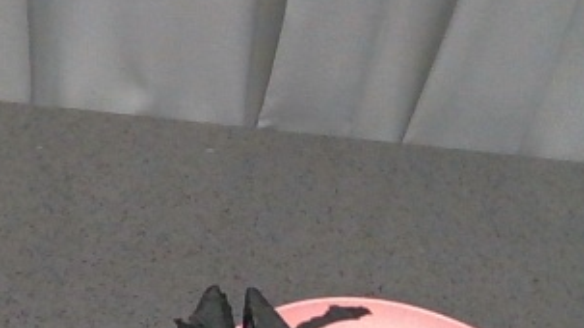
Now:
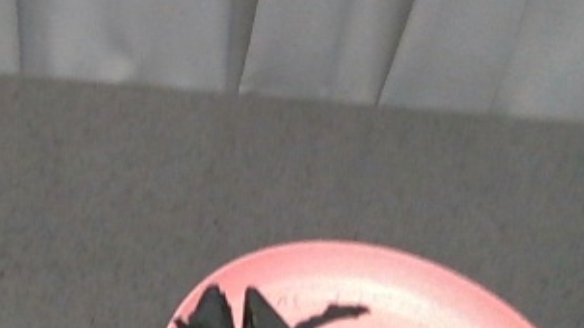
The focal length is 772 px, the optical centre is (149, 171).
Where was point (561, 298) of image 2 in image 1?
out of view
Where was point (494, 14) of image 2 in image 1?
[527, 52]
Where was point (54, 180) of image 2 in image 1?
[64, 219]
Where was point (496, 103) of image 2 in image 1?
[526, 143]
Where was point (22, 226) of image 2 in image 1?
[29, 269]
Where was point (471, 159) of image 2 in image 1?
[500, 203]
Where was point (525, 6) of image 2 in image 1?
[560, 45]
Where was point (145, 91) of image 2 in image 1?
[160, 124]
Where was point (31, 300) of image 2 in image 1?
out of view
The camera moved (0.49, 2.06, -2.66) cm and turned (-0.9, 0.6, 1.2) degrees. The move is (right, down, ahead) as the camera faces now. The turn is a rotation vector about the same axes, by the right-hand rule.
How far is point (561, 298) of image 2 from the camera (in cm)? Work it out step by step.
Match in image 1: out of view, so can't triangulate
Depth by eye ≈ 50.5 cm
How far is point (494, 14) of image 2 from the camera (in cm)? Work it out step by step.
Match in image 1: (527, 52)
Lens distortion: small
Without the rotation = (527, 52) rotated by (0.9, -0.6, -1.2) degrees = (515, 32)
Disparity in x = 515 - 494 = 21 px
Pixels from centre = 515 - 149 = 366 px
Depth = (focal length * move right - pixels from centre * move ahead) / disparity = (772 * 0.49 - 366 * (-2.66)) / 21 = (378.28 - (-973.56)) / 21 = 1351.84 / 21 = 64.4 cm
